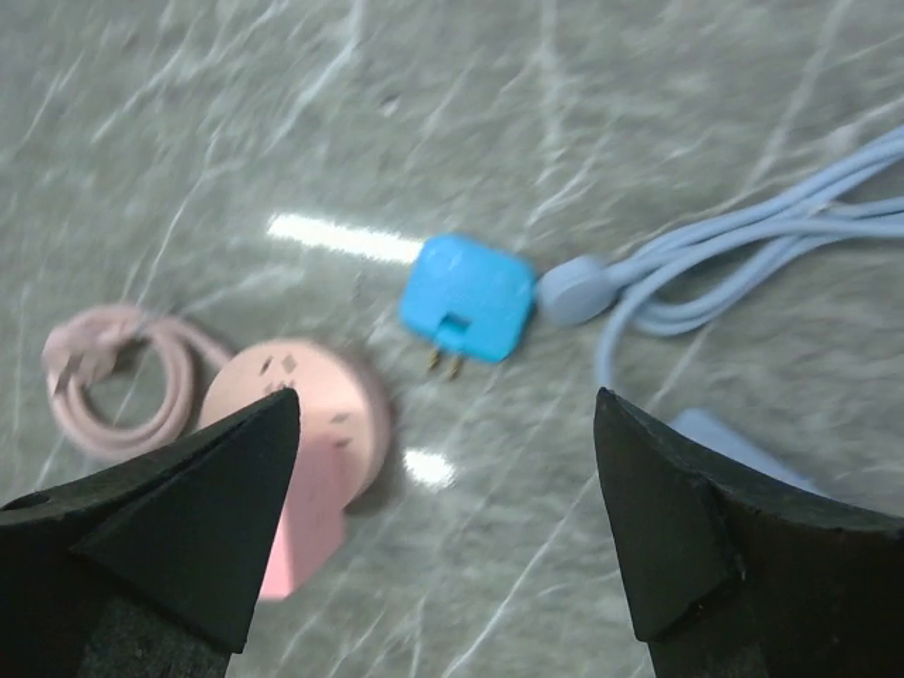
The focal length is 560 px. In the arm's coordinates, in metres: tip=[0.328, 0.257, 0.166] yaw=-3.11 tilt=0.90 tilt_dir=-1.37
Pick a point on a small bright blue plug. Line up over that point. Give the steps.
Small bright blue plug: at (469, 290)
Spot straight below the gripper: (514, 372)
Error right in the picture: about -0.021 m
Error up in the picture: about 0.043 m
Picture right, in the arm's axes = (cos(yaw), sin(yaw)) = (cos(-3.11), sin(-3.11)) = (-1.000, -0.032)
Picture up, in the arm's axes = (-sin(yaw), cos(yaw)) = (0.032, -1.000)
Move = error right * picture right + error up * picture up = -0.021 * (-1.000, -0.032) + 0.043 * (0.032, -1.000) = (0.022, -0.042) m
Target = tip + move = (0.328, 0.257) + (0.022, -0.042) = (0.350, 0.215) m
Length of the move = sqrt(0.022^2 + (-0.042)^2) = 0.047 m
Lined up before moving (within 0.02 m)? 0.047 >= 0.02, so no
